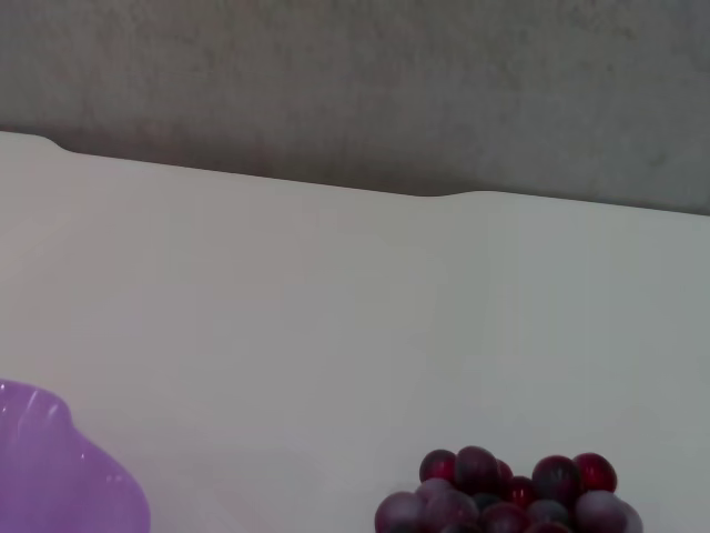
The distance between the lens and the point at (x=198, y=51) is 22 inches.
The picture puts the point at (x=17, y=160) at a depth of 23 inches.
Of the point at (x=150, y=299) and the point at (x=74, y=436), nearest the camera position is the point at (x=74, y=436).
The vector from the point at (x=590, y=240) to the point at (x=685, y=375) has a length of 6 inches.
